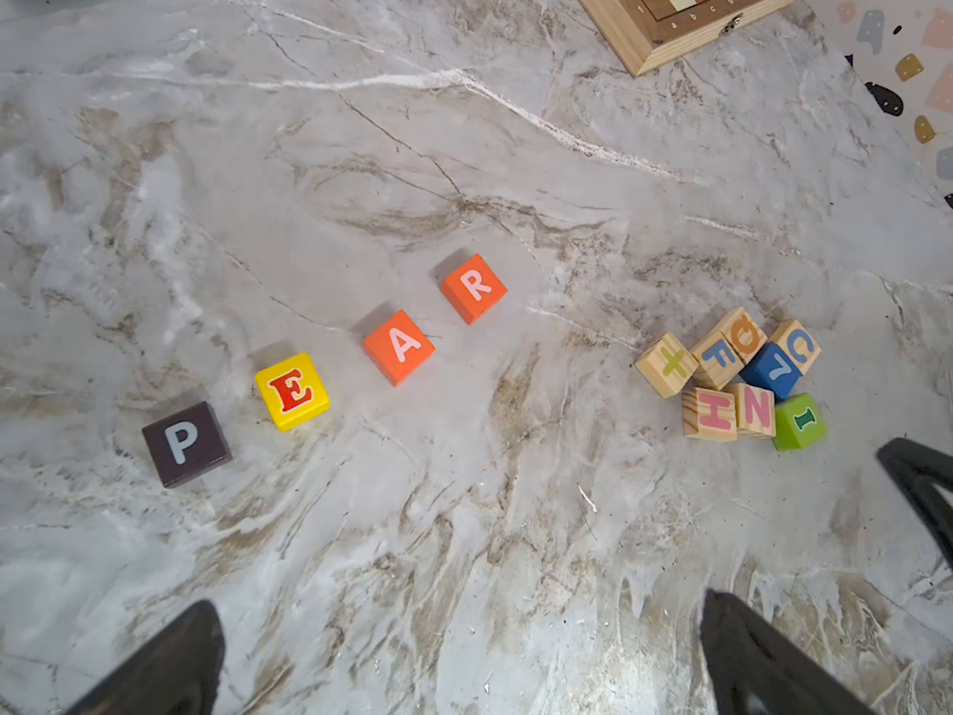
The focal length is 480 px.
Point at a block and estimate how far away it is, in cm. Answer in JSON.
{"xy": [295, 395], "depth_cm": 24.6}
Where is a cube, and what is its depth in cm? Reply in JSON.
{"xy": [667, 365], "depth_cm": 31.8}
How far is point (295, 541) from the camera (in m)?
0.247
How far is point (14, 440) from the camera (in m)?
0.226
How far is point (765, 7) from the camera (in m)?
0.446
